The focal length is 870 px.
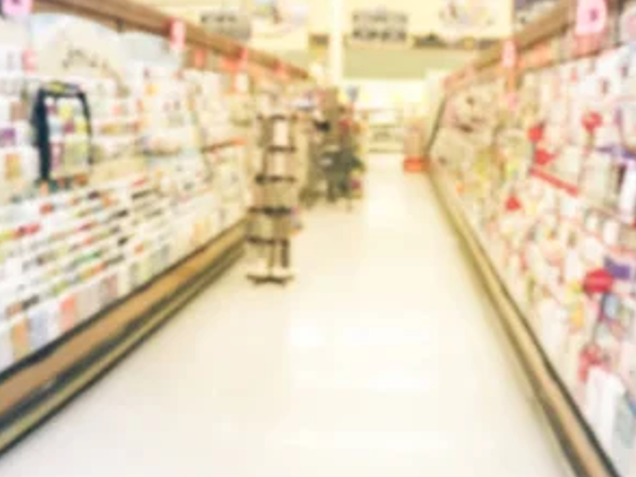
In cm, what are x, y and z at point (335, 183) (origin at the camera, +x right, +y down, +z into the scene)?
(27, -84, 1321)

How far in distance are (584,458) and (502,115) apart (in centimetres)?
411

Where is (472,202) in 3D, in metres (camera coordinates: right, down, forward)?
(1.55, -0.36, 8.65)

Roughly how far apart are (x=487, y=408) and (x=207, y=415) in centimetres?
141

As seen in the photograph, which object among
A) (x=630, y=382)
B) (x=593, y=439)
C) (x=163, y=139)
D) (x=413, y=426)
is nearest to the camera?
(x=630, y=382)

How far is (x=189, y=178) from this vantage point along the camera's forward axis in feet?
23.2

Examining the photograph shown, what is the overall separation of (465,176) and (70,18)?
5.97 meters

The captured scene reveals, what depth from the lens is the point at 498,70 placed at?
791 cm

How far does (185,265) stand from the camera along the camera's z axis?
6849mm

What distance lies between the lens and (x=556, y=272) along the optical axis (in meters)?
4.18

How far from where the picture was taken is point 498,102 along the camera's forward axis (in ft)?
24.1

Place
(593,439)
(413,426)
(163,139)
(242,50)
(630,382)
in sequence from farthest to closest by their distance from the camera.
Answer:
(242,50) > (163,139) > (413,426) > (593,439) > (630,382)

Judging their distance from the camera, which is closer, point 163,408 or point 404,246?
point 163,408

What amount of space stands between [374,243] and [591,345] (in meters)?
6.13

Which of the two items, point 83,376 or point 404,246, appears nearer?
point 83,376

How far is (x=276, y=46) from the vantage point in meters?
21.8

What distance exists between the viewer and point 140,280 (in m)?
5.75

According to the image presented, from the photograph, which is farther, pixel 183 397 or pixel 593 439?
pixel 183 397

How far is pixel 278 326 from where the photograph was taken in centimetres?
599

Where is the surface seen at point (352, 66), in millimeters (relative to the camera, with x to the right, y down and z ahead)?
(959, -4677, 23730)

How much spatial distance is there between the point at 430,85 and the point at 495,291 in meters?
14.5

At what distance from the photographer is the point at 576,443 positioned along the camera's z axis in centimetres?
336

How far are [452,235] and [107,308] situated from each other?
5681 mm
